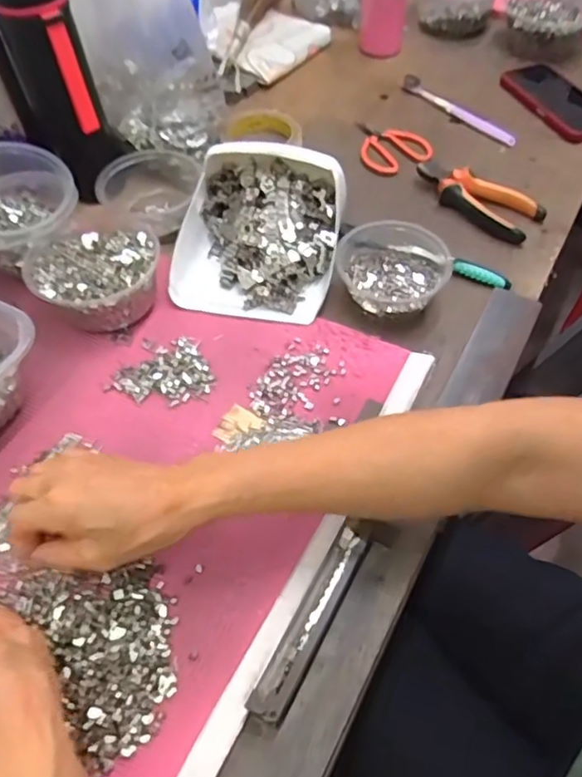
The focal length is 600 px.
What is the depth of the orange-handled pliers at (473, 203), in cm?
67.4
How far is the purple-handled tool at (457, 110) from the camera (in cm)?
79.4
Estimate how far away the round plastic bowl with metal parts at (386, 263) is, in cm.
59.1
